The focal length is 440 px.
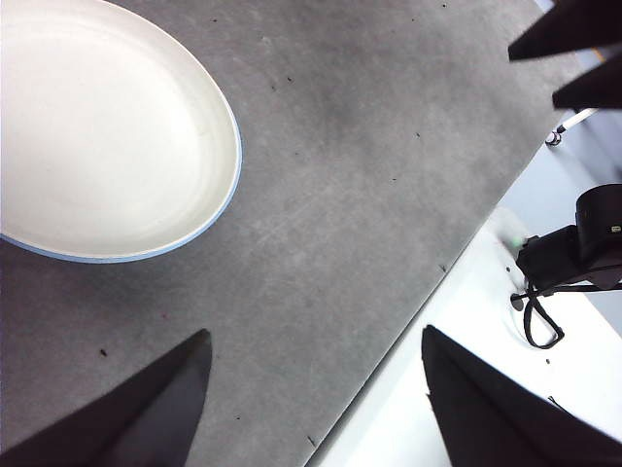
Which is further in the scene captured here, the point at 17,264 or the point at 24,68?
the point at 24,68

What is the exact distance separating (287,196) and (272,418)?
182 millimetres

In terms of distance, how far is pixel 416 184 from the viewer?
1.579 feet

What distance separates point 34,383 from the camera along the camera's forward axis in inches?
10.13

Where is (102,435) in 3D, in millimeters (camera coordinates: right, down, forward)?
(-36, 33, 73)

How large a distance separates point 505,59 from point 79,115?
2.002 feet

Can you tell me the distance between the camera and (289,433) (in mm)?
321

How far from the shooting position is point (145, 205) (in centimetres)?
31.4

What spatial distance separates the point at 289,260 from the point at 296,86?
0.605ft

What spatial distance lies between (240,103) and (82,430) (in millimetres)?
361

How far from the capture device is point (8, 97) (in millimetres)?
295

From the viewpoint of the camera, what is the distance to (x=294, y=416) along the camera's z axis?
32.7 cm

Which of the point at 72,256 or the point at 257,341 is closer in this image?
the point at 72,256

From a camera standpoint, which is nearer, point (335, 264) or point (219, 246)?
point (219, 246)

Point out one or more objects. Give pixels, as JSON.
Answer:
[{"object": "cable", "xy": [585, 287]}]

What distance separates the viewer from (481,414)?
0.09 metres

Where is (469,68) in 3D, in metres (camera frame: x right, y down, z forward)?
(0.211, -0.231, 0.619)

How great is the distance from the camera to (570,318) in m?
0.53
